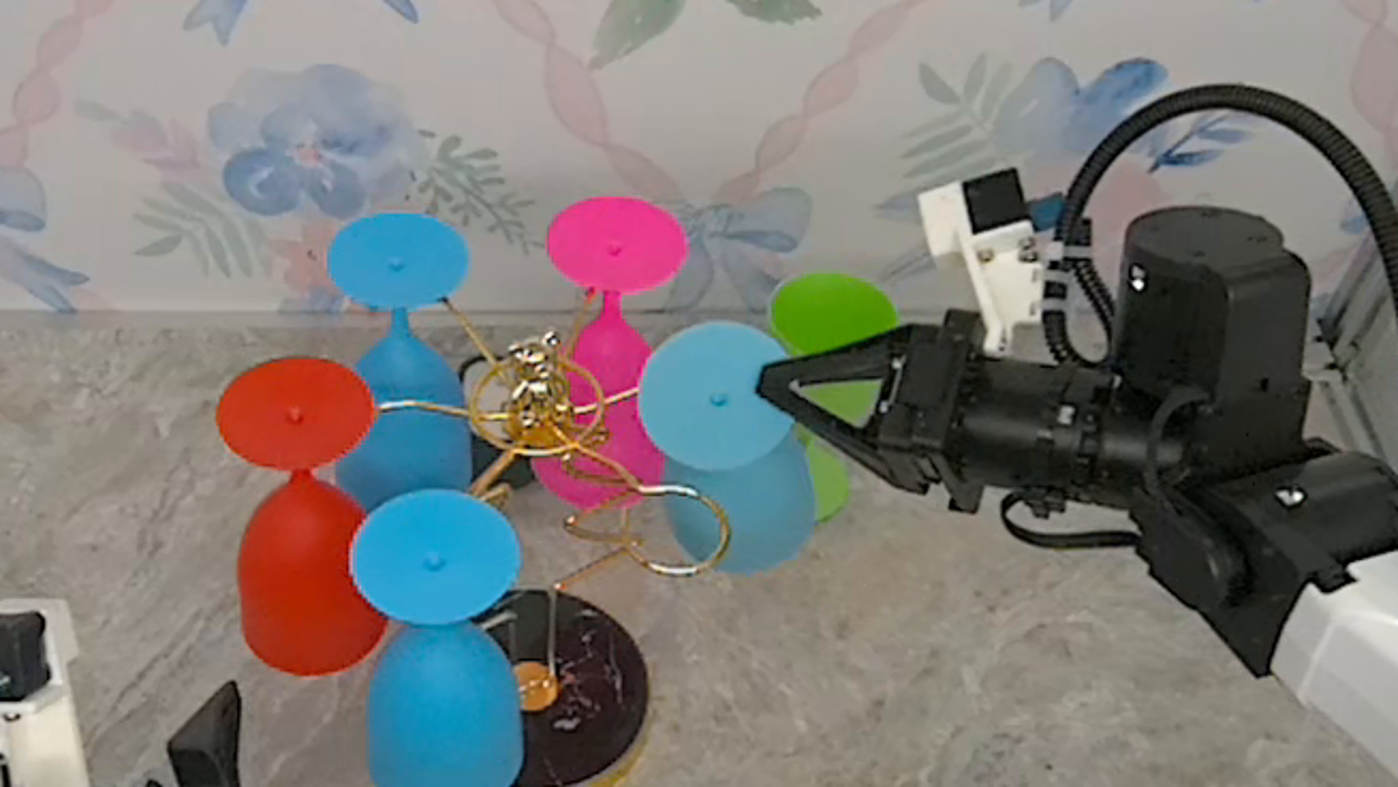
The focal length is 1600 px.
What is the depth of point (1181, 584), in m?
0.604
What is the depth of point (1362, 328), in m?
1.245
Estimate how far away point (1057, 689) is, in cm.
103.0
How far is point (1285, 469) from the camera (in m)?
0.620
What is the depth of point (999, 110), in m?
1.127
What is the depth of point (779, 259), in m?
1.234
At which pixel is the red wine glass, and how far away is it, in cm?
(296, 415), 77.3 cm
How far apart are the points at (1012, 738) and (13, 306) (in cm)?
81.0
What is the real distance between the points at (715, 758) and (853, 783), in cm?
8.7
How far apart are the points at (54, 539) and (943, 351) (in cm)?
66.7
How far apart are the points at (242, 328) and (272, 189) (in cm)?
11.6
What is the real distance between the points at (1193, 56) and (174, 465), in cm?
76.5
